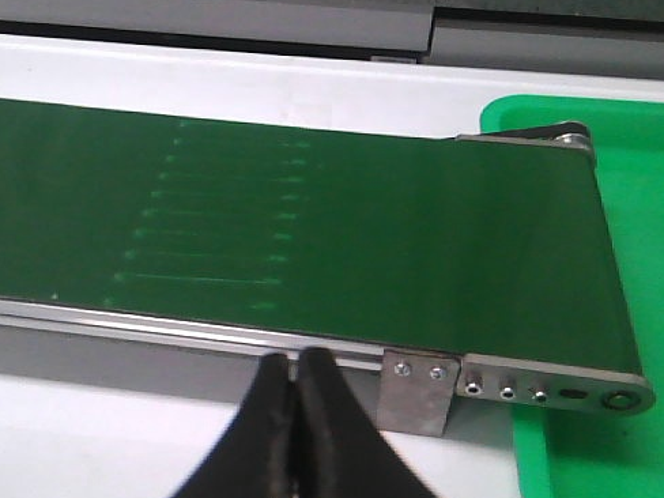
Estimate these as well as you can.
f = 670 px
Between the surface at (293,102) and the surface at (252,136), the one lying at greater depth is the surface at (293,102).
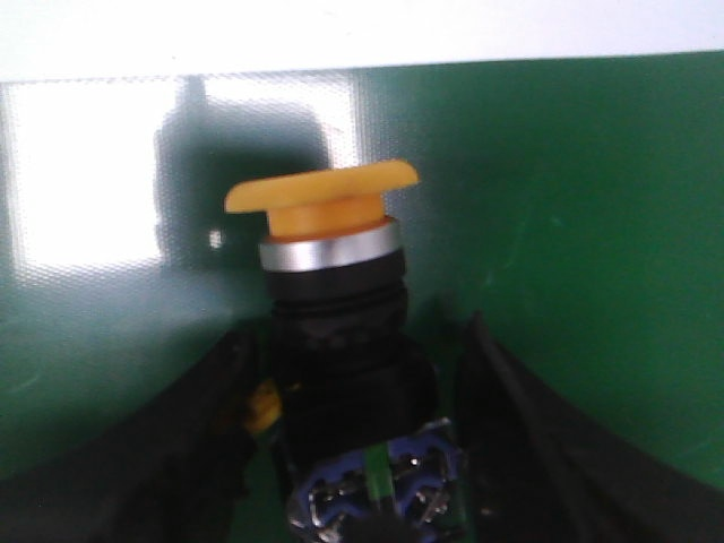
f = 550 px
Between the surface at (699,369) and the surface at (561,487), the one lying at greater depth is the surface at (699,369).
